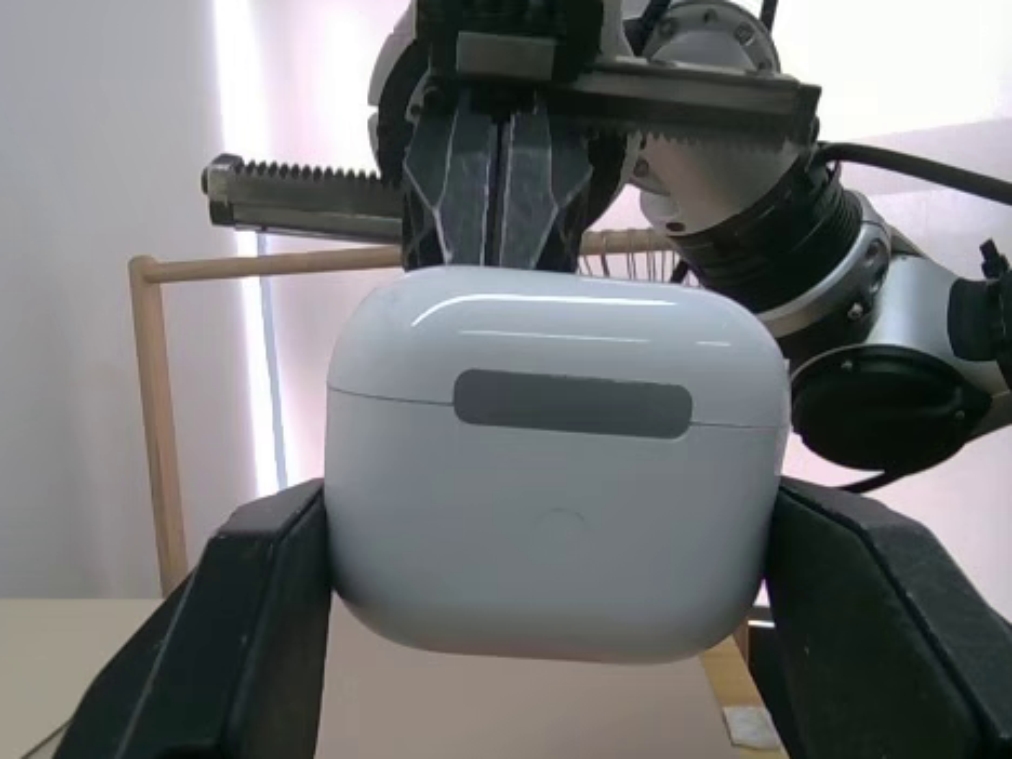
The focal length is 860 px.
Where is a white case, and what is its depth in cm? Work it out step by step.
Location: (556, 448)
Edges: (328, 450), (777, 482)
Size in pixels = √((777 - 328)² + (482 - 450)²) = 450 px
Actual size ≈ 4.8 cm
Distance = focal length × actual size / size in pixels = 860 × 4.8 / 450 = 9.2 cm
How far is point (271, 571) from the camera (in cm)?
7.9
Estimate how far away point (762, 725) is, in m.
0.454
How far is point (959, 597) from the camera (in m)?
0.068
